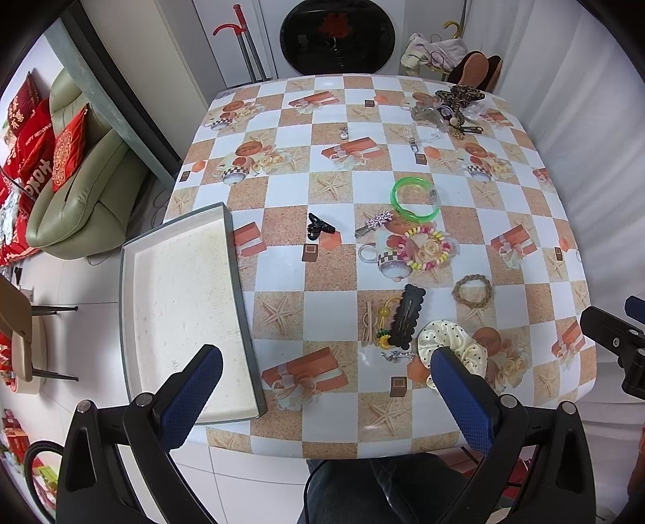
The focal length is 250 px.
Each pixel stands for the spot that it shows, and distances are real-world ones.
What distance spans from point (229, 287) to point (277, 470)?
817 millimetres

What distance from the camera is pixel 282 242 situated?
339 millimetres

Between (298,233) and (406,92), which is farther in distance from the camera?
(406,92)

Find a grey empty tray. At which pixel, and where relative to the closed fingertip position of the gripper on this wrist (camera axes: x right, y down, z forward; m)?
(186, 315), offset (-0.197, 0.021, 0.180)

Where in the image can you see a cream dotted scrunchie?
(448,341)

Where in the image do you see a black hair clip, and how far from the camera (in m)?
[408, 315], 0.289 m

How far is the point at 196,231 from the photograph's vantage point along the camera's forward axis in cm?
35.4

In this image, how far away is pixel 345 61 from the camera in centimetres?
75.6

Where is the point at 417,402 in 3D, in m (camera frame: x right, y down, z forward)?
(0.113, 0.154, 0.262)

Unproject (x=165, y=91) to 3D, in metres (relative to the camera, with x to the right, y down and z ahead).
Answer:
(-0.619, -0.712, 0.607)

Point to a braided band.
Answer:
(473, 290)

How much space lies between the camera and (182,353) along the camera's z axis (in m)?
0.293

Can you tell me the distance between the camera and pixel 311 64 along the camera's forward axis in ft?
2.616

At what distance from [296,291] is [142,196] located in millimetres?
1386

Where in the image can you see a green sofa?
[81, 181]

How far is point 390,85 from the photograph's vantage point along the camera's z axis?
434 mm

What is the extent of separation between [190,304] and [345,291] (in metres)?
0.218

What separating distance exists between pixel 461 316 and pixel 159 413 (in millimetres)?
329

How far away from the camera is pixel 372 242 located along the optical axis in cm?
32.9

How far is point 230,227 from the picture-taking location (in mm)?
338

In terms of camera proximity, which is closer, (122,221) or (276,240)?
(276,240)

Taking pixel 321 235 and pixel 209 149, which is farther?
pixel 209 149

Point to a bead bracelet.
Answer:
(426, 247)
